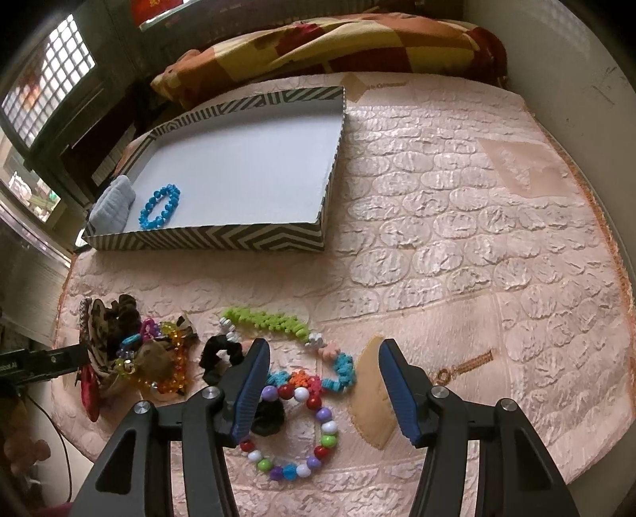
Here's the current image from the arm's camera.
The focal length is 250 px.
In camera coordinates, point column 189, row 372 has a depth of 154mm.
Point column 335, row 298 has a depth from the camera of 163mm.
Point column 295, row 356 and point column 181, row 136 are 372mm apart.
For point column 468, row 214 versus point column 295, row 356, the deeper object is point column 468, row 214.
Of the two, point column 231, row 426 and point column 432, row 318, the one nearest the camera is point column 231, row 426.
